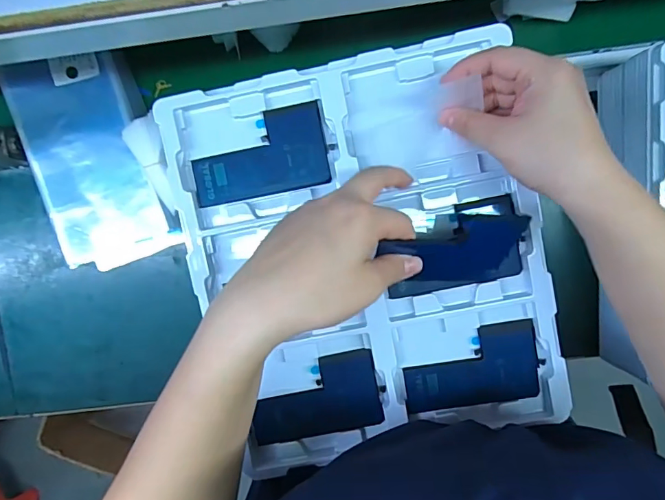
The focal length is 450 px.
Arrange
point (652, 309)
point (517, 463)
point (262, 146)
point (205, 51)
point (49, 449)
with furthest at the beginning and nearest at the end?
point (49, 449) > point (205, 51) > point (262, 146) > point (652, 309) > point (517, 463)

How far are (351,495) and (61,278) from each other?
0.459m

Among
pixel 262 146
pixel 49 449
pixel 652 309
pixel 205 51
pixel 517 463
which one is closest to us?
pixel 517 463

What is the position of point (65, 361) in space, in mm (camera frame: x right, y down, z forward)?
(-323, 135, 537)

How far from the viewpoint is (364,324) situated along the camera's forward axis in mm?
366

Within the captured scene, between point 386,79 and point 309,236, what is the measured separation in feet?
0.557

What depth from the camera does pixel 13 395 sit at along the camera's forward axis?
0.542 m

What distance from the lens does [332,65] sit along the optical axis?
34.9cm

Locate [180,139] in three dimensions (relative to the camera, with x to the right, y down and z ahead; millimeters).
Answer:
(-121, -87, 354)

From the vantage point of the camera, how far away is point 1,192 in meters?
0.524

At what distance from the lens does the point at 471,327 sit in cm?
36.6

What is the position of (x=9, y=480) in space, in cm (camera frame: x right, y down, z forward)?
(-88.5, 63.0, 121.4)

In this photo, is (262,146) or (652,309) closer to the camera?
(652,309)

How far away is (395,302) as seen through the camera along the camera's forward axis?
36.4 cm

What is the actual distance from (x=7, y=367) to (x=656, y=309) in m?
0.653

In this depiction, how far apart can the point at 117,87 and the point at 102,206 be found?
5.03 inches

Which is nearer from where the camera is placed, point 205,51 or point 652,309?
point 652,309

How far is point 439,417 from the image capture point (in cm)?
37.1

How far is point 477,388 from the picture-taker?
0.371 metres

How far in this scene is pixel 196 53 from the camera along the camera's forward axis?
498 mm

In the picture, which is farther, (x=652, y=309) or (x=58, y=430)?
(x=58, y=430)

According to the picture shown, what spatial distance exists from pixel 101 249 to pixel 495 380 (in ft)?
1.406

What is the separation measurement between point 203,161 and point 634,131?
0.406m
